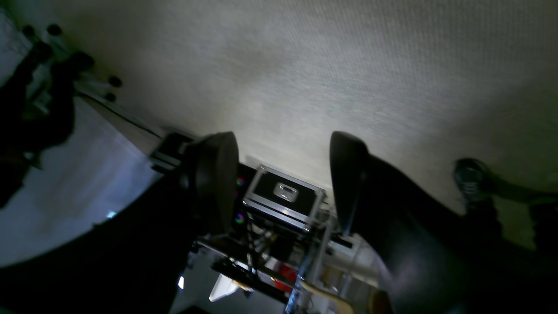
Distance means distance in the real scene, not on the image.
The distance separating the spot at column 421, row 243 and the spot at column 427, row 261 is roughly 0.4 cm.
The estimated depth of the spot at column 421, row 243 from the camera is 5.8 cm.
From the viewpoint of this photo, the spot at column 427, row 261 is 5.7 cm away.
